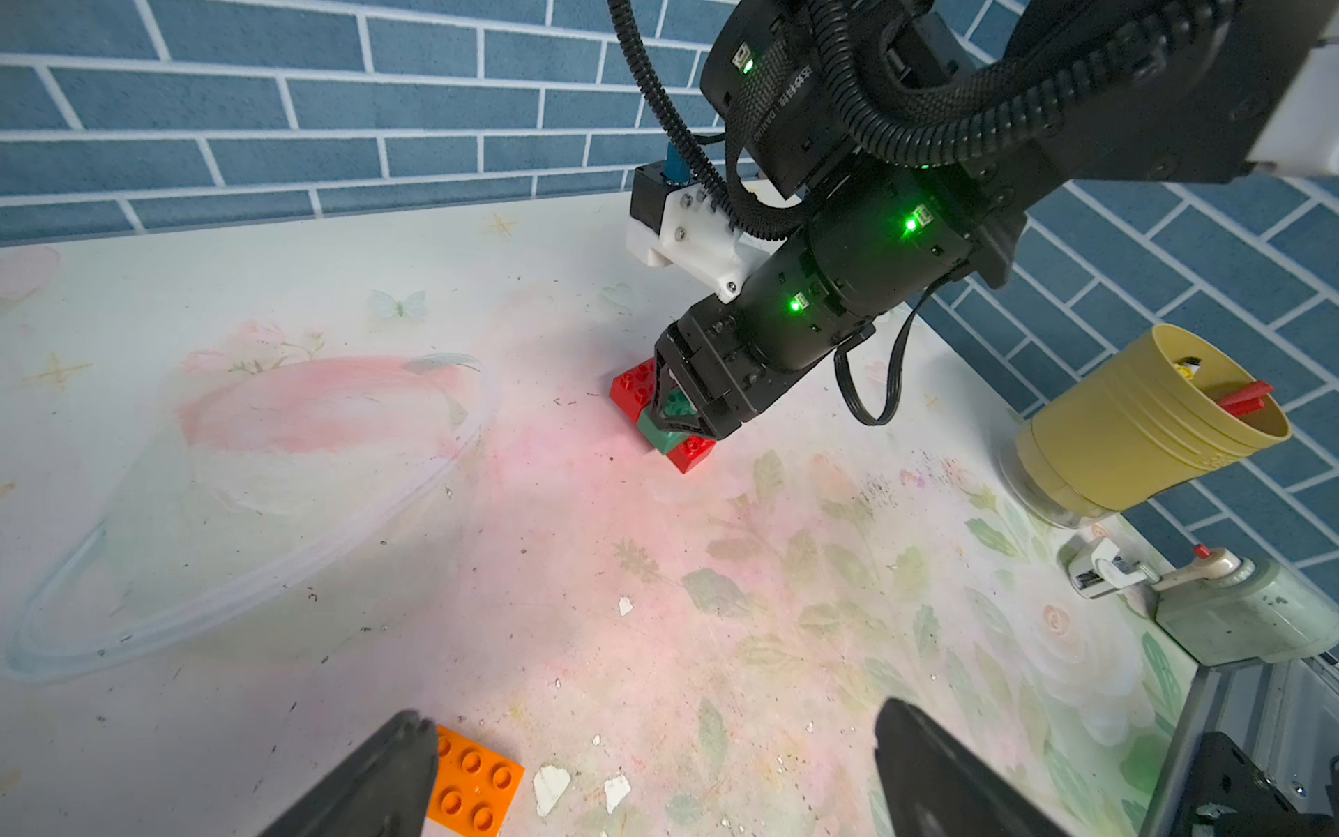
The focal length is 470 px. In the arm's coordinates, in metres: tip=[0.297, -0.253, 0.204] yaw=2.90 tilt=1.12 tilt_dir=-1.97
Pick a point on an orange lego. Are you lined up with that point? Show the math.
Orange lego: pixel (476, 786)
Where the gripper would land if lowered vertically: (546, 774)
Error right in the image ~ -0.034 m
Error up in the image ~ -0.005 m
Image right, in the arm's axes = (cos(yaw), sin(yaw)) = (cos(2.90), sin(2.90)) = (-0.971, 0.239)
Image up, in the arm's axes = (-sin(yaw), cos(yaw)) = (-0.239, -0.971)
Move = error right * image right + error up * image up = -0.034 * (-0.971, 0.239) + (-0.005) * (-0.239, -0.971) = (0.034, -0.003) m
Goal = tip + move = (0.297, -0.253) + (0.034, -0.003) = (0.331, -0.256) m
Length of the move = sqrt(0.034**2 + (-0.003)**2) = 0.034 m
Lined up (within 0.02 m)? 0.034 >= 0.02, so no
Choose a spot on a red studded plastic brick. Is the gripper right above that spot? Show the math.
Red studded plastic brick: pixel (630, 399)
Where the gripper would land if lowered vertically: (546, 774)
Error right in the image ~ 0.030 m
Error up in the image ~ 0.221 m
Image right, in the arm's axes = (cos(yaw), sin(yaw)) = (cos(2.90), sin(2.90)) = (-0.971, 0.239)
Image up, in the arm's axes = (-sin(yaw), cos(yaw)) = (-0.239, -0.971)
Move = error right * image right + error up * image up = 0.030 * (-0.971, 0.239) + 0.221 * (-0.239, -0.971) = (-0.082, -0.207) m
Goal = tip + move = (0.297, -0.253) + (-0.082, -0.207) = (0.215, -0.460) m
Length of the move = sqrt((-0.082)**2 + (-0.207)**2) = 0.223 m
Lined up (within 0.02 m)? 0.223 >= 0.02, so no
